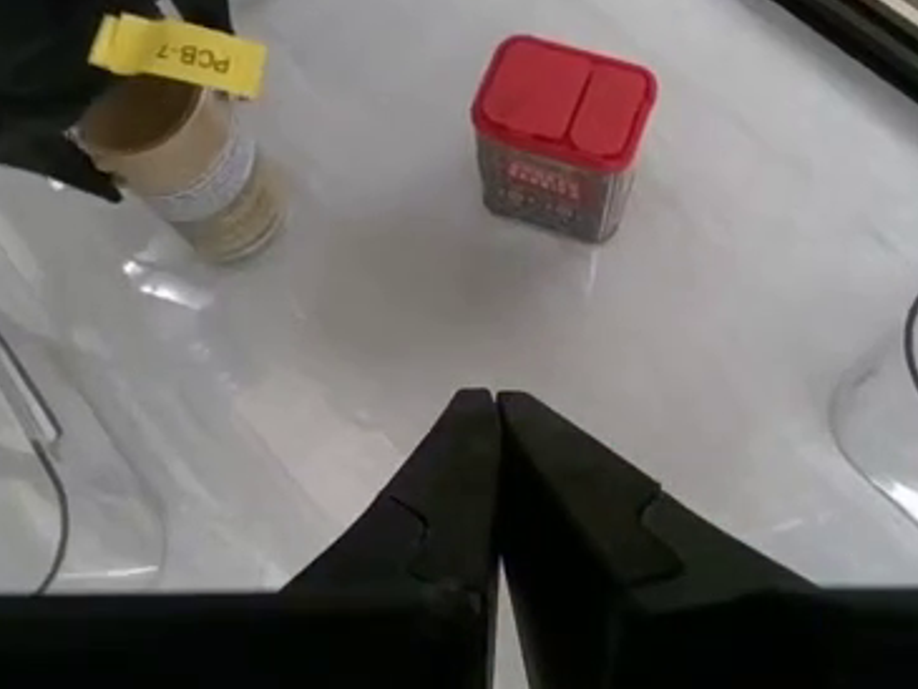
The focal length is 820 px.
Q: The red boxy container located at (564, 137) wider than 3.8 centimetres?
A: Yes
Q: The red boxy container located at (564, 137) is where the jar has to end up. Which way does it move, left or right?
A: right
